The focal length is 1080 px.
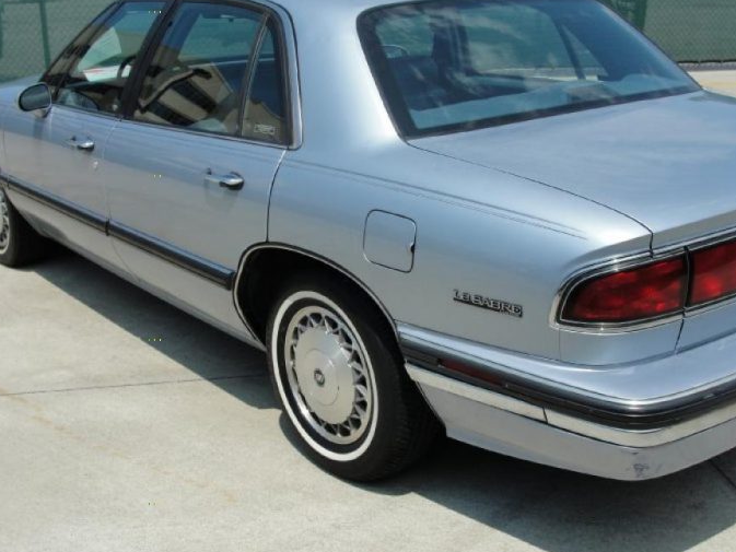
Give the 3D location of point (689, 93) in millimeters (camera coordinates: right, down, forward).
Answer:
(1217, -691, 4084)

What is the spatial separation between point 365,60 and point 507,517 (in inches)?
61.6

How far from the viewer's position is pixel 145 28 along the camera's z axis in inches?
185

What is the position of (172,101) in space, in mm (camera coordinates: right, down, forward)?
(-789, -705, 4345)

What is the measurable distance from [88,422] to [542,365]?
2.08 meters

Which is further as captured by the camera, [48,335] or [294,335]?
[48,335]

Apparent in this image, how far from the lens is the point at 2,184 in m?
5.76

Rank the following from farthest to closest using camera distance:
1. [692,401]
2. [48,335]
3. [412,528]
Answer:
[48,335] → [412,528] → [692,401]

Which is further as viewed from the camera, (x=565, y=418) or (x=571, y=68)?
(x=571, y=68)

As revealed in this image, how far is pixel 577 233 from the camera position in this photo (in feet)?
9.15

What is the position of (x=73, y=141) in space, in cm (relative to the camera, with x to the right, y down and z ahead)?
(-131, -60, 481)

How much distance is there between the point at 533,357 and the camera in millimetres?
2920

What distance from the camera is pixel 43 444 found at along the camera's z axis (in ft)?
13.3

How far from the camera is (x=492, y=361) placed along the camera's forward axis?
9.81 feet

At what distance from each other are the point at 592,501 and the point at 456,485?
0.45m

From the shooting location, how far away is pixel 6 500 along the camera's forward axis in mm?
3636

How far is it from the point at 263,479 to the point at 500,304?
126cm

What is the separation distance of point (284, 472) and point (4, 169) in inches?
111

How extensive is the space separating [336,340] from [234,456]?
67 centimetres

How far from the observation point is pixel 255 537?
11.1 ft

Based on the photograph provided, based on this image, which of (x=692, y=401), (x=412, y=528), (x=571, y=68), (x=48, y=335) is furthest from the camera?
(x=48, y=335)

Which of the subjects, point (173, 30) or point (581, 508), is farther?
point (173, 30)

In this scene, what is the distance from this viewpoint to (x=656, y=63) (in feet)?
13.9
